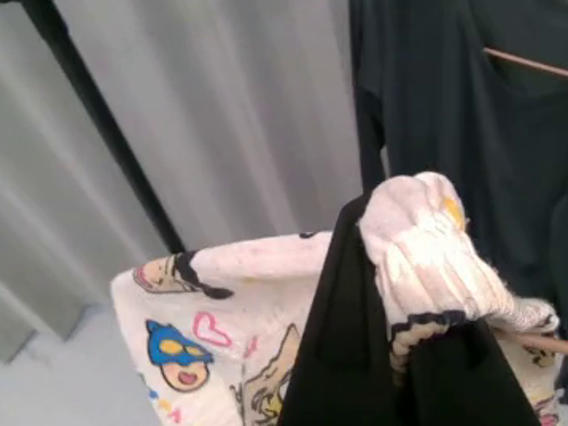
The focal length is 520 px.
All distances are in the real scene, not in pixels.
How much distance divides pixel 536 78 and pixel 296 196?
997 mm

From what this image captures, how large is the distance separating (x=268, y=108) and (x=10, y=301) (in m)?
0.900

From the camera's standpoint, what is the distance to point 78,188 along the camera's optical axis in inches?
53.10

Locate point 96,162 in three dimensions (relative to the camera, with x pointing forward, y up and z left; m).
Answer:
(1.294, 0.120, 0.446)

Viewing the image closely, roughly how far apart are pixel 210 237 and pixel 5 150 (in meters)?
0.573

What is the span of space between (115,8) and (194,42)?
0.169 m

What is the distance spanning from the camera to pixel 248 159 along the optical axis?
4.591ft

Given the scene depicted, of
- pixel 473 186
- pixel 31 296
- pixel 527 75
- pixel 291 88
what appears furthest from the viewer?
pixel 31 296

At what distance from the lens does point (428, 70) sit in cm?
66.1

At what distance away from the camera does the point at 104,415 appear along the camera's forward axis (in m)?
1.426

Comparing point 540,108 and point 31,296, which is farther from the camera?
point 31,296

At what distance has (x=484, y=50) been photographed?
576 millimetres

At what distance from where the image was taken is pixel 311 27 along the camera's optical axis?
1.186 metres

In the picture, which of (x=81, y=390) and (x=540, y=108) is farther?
(x=81, y=390)

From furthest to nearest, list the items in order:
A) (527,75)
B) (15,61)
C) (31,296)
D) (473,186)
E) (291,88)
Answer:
1. (31,296)
2. (291,88)
3. (15,61)
4. (473,186)
5. (527,75)

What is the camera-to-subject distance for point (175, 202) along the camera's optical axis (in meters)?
1.446

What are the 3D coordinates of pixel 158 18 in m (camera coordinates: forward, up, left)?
(1.108, 0.405, 0.257)

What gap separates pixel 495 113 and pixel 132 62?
2.686 ft

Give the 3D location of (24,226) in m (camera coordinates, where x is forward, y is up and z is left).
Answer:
(1.401, -0.036, 0.665)

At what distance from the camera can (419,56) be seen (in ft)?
2.143

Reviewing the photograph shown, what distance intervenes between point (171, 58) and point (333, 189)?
2.027ft

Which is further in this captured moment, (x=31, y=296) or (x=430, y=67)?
(x=31, y=296)

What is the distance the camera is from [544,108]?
22.46 inches
